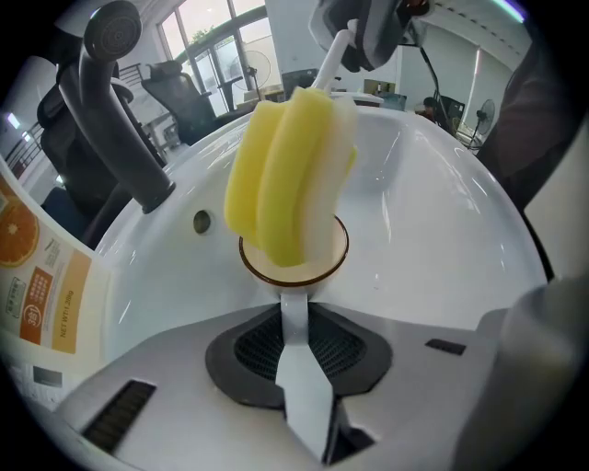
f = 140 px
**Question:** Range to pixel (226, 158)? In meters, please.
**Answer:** 0.135 m.

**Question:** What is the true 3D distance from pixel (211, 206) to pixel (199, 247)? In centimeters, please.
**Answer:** 4.0 cm.

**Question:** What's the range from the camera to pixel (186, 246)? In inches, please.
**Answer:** 3.9 in.

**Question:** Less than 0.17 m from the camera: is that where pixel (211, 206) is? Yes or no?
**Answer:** Yes.

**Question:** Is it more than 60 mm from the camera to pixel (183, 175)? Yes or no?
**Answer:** Yes.

